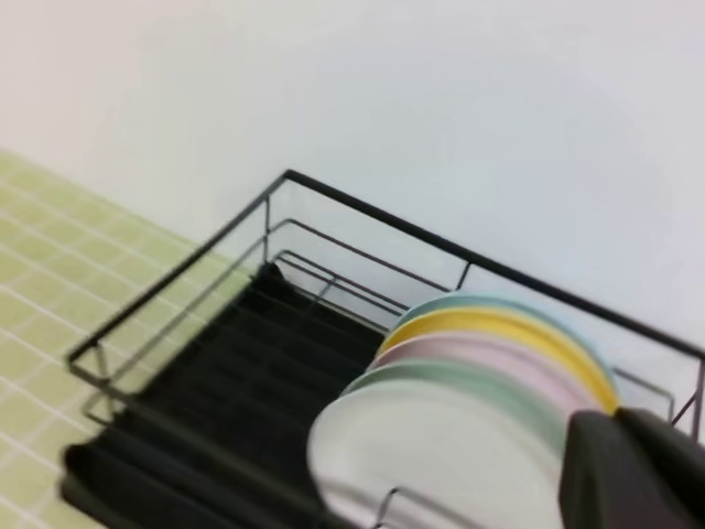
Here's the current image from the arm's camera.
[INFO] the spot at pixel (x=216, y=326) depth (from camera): 637 mm
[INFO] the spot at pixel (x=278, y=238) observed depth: 707 mm
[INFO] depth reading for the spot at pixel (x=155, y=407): 561 mm
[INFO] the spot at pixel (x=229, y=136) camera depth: 651 mm
